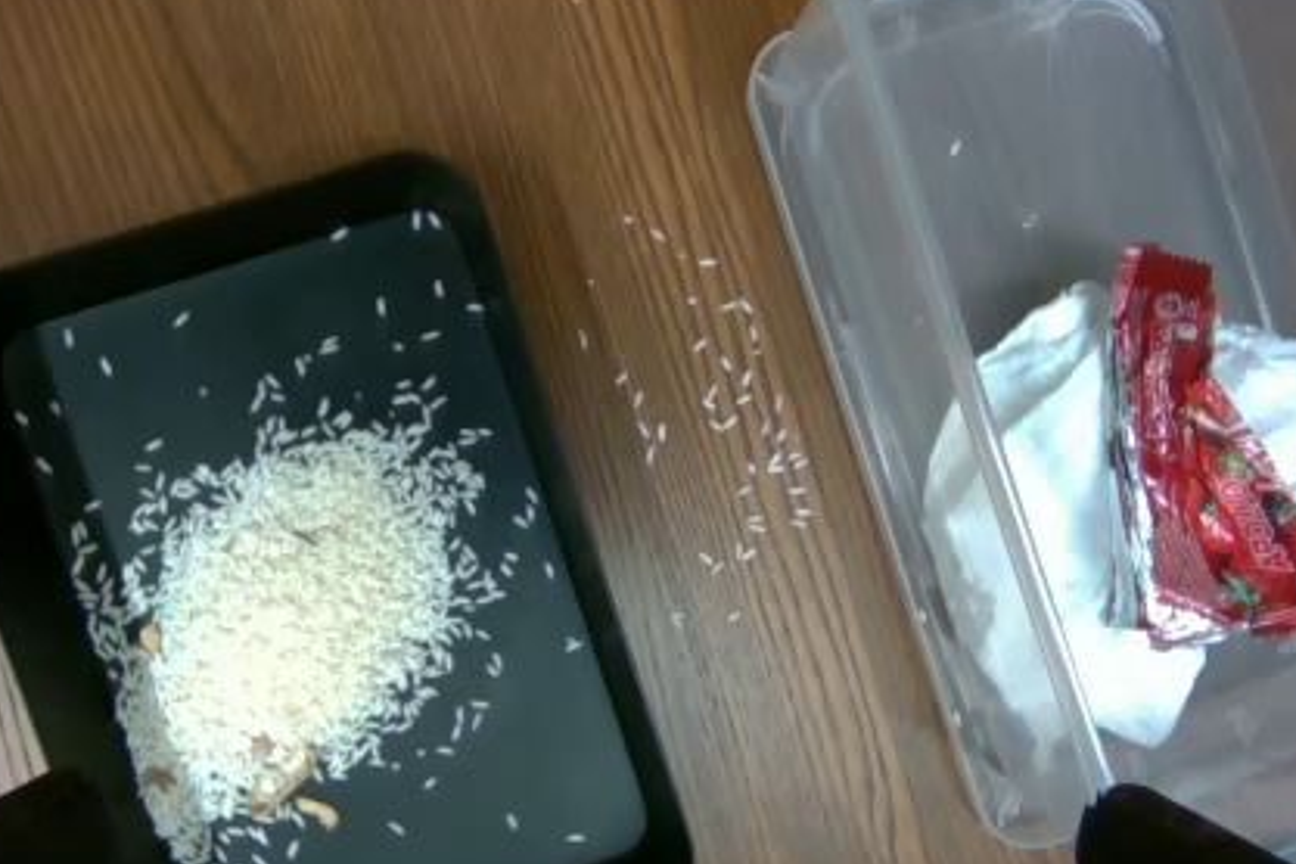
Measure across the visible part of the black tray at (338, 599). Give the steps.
Actual span ~ 19.2 cm
Endpoints: (28, 701), (580, 520)
Span in pixels = sqrt((580 - 28)**2 + (701 - 520)**2) = 581 px
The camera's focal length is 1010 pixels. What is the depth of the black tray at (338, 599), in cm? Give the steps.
Distance from the camera = focal length * actual span / span in pixels = 1010 * 19.2 / 581 = 33.4 cm
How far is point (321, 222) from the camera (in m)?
0.349
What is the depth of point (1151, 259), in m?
0.325
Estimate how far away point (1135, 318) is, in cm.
32.6
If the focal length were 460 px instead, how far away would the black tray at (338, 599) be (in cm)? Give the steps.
Distance from the camera = focal length * actual span / span in pixels = 460 * 19.2 / 581 = 15.2 cm
